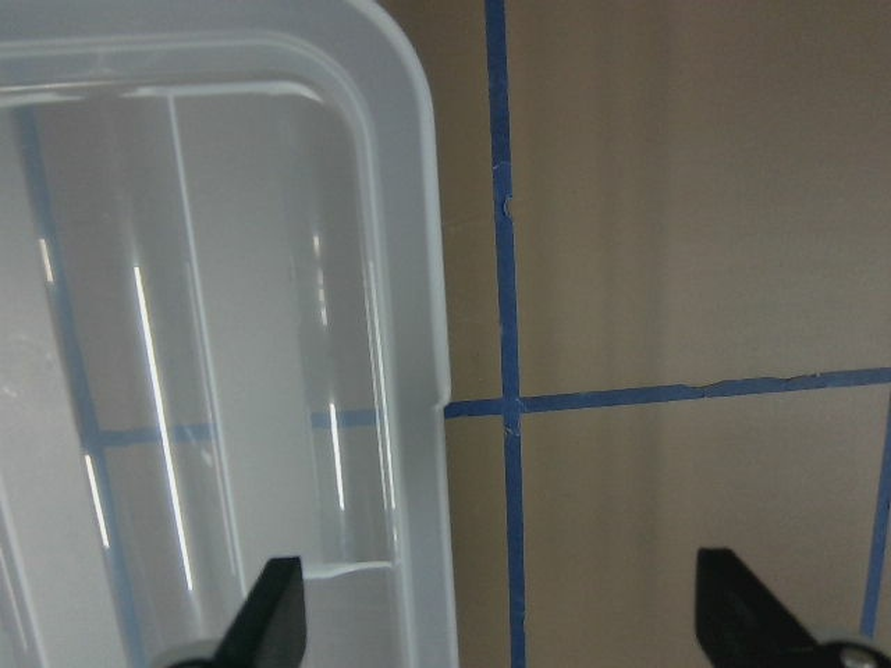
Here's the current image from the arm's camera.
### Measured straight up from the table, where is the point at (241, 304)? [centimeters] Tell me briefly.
Relative to the table, the height of the point at (241, 304) is 0 cm.

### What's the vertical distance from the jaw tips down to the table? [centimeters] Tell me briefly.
The fingertips are 21 cm off the table.

